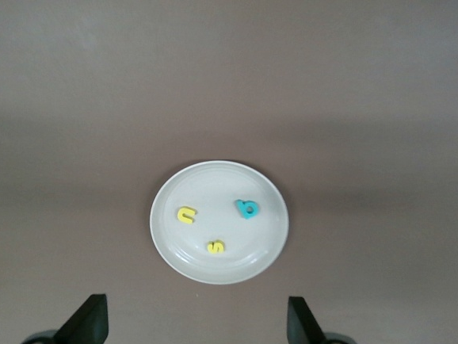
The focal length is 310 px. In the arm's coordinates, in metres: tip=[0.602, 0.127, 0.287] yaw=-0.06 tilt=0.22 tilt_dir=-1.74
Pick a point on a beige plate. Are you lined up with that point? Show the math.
Beige plate: pixel (204, 184)
Where the gripper would land: (215, 168)
Offset right in the image ≈ -0.018 m
Offset up in the image ≈ -0.025 m
Image right, in the arm's axes = (cos(yaw), sin(yaw)) = (cos(-0.06), sin(-0.06)) = (0.998, -0.060)
Image up, in the arm's axes = (-sin(yaw), cos(yaw)) = (0.060, 0.998)
Move = offset right × image right + offset up × image up = -0.018 × (0.998, -0.060) + (-0.025) × (0.060, 0.998) = (-0.019, -0.024) m
Goal = tip + move = (0.602, 0.127) + (-0.019, -0.024) = (0.583, 0.103) m
Length of the move = √((-0.019)² + (-0.024)²) = 0.031 m
Lined up (within 0.02 m)? 0.031 ≥ 0.02, so no
